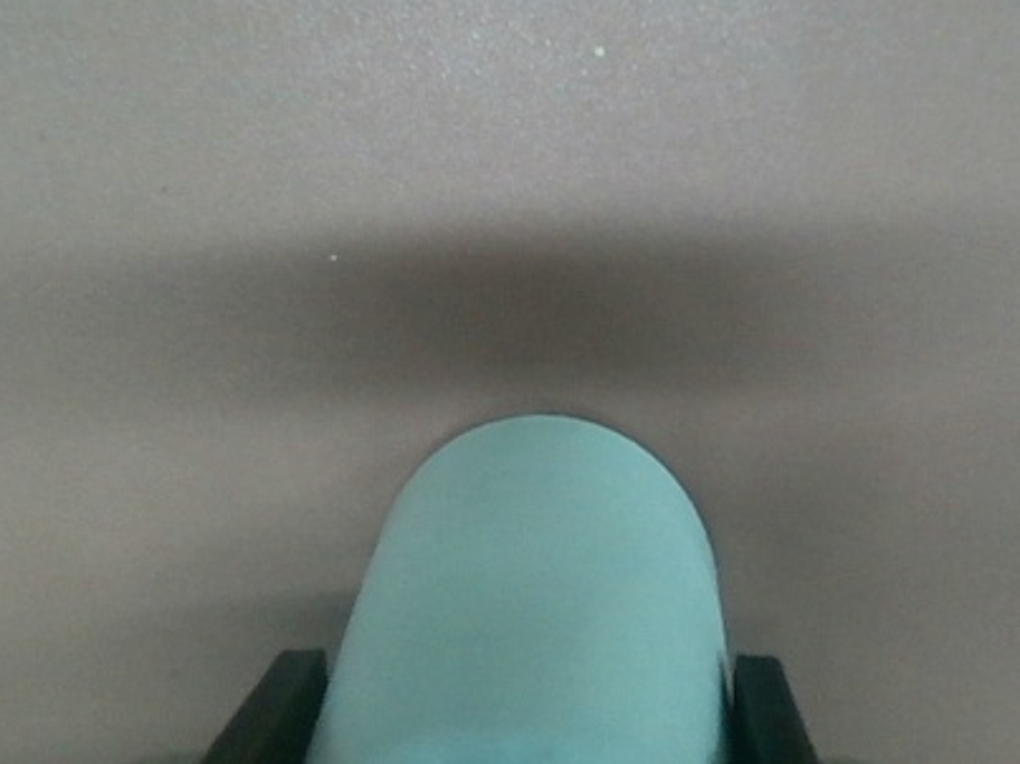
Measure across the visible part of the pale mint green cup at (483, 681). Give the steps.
Physical size: about 5.4 cm
Endpoints: (332, 681), (722, 681)
Size in the image = 722 - 332 = 390 px
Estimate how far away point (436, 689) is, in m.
0.12
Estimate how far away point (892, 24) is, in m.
0.17
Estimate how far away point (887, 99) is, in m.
0.17
